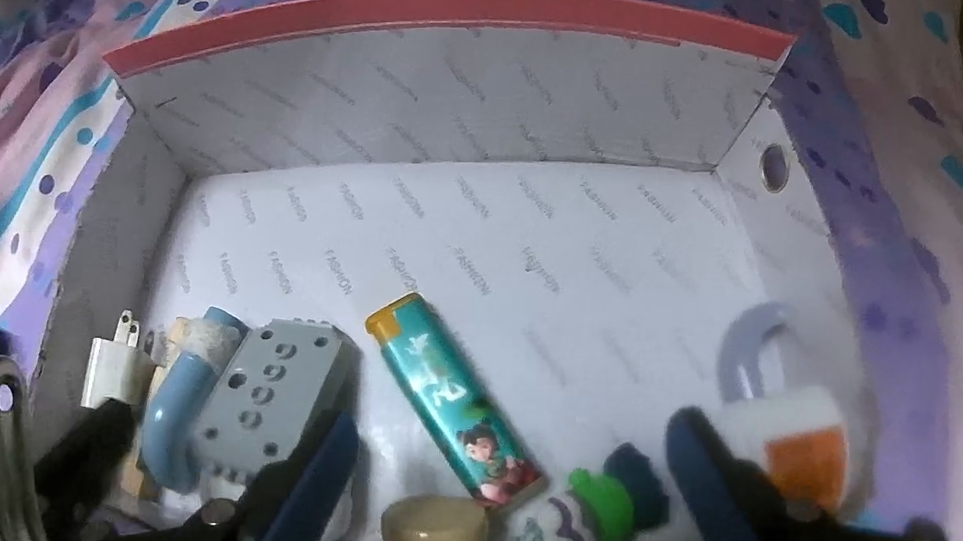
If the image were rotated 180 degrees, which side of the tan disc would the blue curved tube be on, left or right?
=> right
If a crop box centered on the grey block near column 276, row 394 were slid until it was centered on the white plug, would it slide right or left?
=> left
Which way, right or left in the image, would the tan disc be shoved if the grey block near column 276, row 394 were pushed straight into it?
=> right
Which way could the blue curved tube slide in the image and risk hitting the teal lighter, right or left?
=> right
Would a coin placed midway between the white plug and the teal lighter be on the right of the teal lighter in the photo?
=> no
